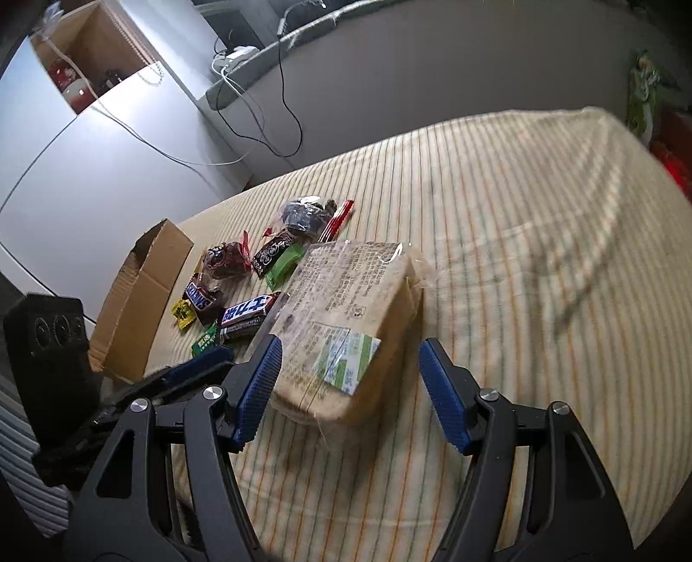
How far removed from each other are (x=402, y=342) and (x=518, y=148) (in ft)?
0.67

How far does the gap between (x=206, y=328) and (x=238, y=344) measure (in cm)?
6.5

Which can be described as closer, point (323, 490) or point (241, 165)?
point (323, 490)

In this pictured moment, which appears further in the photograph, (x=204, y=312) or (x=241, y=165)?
(x=241, y=165)

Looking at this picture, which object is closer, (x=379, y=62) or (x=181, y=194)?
(x=379, y=62)

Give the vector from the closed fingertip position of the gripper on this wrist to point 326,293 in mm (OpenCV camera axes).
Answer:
(-13, -25, 25)

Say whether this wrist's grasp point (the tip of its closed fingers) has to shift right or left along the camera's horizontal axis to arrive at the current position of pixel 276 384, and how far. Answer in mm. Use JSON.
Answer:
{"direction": "left", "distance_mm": 40}

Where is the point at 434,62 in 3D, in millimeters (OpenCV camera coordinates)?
(188, -454, 419)

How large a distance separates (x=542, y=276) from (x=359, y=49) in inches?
22.70

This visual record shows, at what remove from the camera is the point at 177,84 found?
499mm

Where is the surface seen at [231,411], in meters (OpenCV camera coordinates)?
(-0.035, 0.042, 0.068)

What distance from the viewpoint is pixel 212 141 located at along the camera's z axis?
642mm

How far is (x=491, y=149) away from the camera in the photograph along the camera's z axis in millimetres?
200

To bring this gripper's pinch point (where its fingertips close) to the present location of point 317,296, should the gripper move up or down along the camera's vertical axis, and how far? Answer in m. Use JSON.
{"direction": "up", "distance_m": 0.023}

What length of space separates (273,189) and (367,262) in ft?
0.82

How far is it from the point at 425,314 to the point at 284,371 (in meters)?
0.09

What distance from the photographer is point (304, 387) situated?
12.5 centimetres

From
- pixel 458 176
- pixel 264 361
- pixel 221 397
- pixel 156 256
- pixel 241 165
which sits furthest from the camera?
pixel 241 165

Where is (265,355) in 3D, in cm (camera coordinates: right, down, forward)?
(-3.2, 3.2, 9.8)

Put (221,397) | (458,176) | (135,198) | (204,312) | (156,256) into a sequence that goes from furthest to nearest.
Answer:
(135,198) > (156,256) > (204,312) > (458,176) > (221,397)

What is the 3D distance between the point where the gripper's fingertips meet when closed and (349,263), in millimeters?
51

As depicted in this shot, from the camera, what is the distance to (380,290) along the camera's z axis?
0.443 ft

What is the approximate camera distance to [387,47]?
0.41 m

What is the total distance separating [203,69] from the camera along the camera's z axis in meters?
0.56

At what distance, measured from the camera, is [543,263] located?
0.13 m

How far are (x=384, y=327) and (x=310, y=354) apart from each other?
0.136ft

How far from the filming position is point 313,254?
0.605ft
